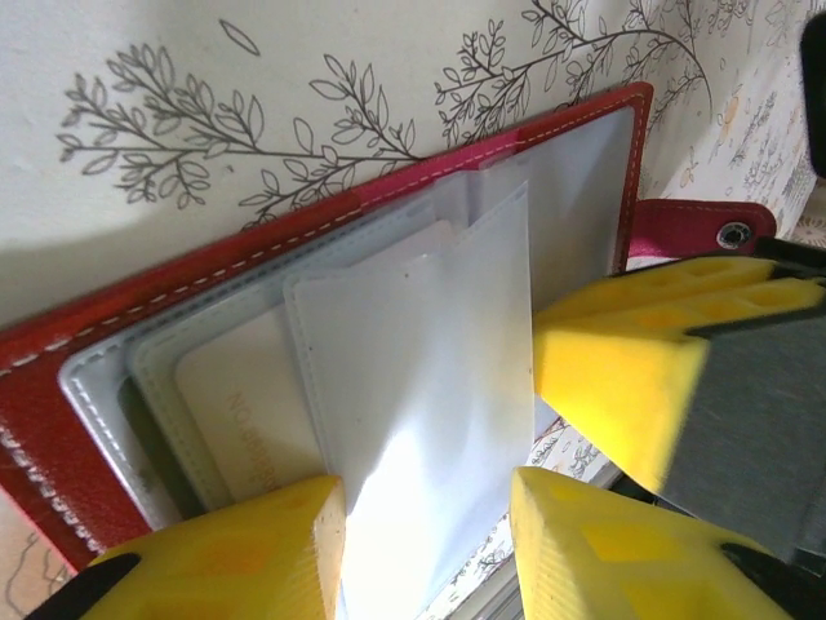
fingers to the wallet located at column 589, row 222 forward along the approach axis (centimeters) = 7.1
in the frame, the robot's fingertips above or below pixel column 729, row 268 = below
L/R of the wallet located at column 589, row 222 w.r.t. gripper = right
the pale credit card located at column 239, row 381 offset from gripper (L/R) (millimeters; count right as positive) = -28
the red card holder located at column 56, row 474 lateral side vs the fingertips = left
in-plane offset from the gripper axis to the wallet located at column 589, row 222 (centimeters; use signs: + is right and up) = (4.7, 3.2)
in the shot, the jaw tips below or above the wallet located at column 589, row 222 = below
